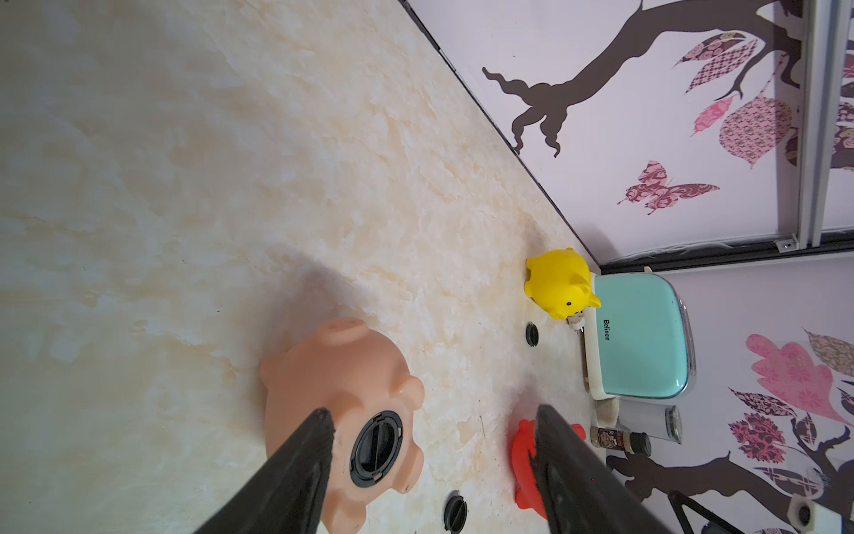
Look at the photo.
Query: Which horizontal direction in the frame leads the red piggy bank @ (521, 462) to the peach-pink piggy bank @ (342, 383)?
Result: Left.
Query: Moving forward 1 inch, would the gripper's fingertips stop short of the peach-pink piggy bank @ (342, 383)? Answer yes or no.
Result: Yes.
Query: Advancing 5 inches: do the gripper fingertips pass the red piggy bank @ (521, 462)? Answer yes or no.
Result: No.
